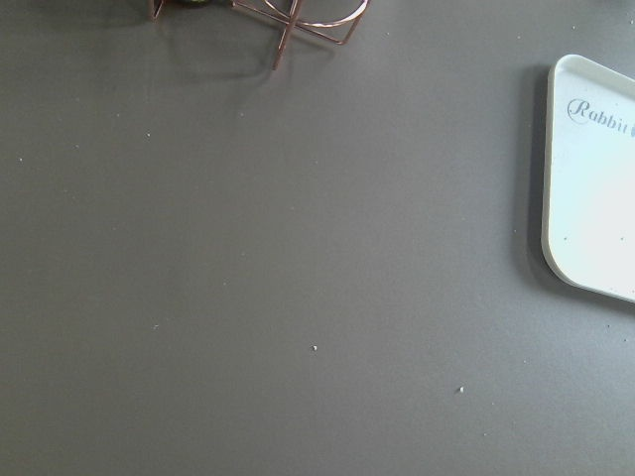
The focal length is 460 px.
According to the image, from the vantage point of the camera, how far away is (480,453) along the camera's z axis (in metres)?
0.323

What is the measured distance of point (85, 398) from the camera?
0.843ft

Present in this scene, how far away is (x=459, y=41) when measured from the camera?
0.404m

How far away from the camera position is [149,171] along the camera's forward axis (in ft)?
0.970

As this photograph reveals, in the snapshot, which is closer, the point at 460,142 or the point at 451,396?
the point at 451,396

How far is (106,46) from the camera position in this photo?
1.001 feet

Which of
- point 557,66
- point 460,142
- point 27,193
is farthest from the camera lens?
point 557,66

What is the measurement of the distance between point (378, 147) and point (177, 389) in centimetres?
22.1

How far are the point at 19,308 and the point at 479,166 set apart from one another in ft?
1.111

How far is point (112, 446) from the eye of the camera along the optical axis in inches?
10.07

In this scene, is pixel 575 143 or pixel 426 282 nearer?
pixel 426 282

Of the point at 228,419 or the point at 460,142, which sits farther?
the point at 460,142

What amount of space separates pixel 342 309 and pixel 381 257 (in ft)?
0.161

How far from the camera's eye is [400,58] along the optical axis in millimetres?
379

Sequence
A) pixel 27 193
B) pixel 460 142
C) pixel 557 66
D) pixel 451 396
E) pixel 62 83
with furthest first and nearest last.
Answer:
1. pixel 557 66
2. pixel 460 142
3. pixel 451 396
4. pixel 62 83
5. pixel 27 193

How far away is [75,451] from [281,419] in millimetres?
115

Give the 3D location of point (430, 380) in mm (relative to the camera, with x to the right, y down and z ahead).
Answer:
(79, 98, 324)

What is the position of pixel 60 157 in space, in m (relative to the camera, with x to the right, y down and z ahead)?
(-0.157, -0.051, 0.281)

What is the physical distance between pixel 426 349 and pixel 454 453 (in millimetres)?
72

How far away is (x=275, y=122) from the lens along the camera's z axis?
0.331 metres

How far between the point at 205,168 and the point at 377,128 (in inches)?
5.35

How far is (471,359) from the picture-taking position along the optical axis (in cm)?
33.7

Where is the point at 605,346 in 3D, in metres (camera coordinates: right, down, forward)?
(0.237, 0.087, 0.378)
